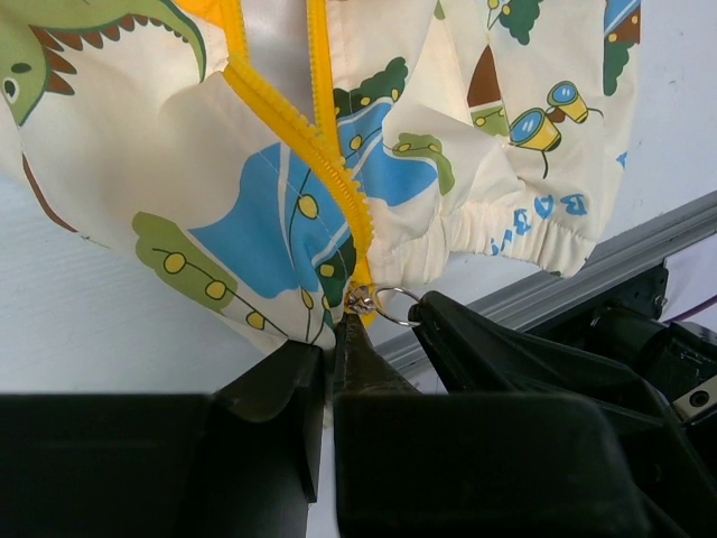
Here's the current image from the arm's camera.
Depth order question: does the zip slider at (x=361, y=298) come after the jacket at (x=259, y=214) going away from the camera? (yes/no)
Yes.
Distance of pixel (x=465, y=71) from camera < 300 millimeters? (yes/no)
Yes.
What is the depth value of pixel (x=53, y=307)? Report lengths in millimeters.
233 millimeters.
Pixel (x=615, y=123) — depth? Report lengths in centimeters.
22.4 centimeters.
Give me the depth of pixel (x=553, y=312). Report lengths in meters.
0.420 meters.
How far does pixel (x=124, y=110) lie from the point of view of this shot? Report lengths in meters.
0.129 meters.
